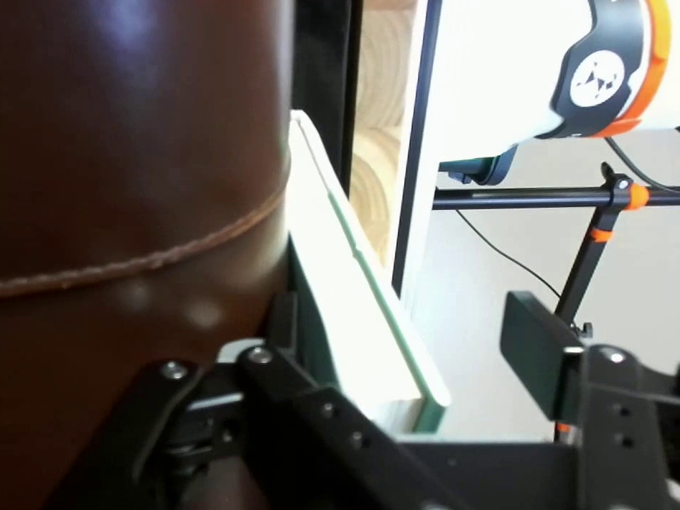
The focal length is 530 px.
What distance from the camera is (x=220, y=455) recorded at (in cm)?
11.6

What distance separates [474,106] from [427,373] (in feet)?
0.920

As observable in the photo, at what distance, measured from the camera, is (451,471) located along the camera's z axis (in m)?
0.088

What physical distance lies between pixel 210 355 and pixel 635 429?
3.86 inches

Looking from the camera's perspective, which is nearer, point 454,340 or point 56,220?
point 56,220

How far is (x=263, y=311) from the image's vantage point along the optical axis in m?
0.154

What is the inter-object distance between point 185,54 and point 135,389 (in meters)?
0.067

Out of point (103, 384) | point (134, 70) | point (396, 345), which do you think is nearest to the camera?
point (134, 70)

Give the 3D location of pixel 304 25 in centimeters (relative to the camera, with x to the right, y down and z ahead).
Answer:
(-1.9, -12.0, 27.6)

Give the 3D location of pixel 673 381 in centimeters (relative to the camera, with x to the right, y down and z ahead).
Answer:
(7.4, 2.8, 12.3)

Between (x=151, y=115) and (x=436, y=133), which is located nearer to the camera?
(x=151, y=115)

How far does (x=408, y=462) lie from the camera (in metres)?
0.078

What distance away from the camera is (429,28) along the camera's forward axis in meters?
0.290

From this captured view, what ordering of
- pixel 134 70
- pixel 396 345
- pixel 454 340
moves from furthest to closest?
1. pixel 454 340
2. pixel 396 345
3. pixel 134 70

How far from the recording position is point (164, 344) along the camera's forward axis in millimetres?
130

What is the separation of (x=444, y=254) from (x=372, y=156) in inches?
46.84

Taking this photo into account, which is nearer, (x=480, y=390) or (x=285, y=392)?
(x=285, y=392)

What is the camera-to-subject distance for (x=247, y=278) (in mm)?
143

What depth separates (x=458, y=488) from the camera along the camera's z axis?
0.085m

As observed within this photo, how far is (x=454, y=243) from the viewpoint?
147.5 cm

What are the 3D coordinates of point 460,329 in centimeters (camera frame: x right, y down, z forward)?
(34.1, 21.3, 153.5)

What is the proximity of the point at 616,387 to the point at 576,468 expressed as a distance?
2.7 centimetres

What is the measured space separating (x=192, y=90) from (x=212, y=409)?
0.067 metres
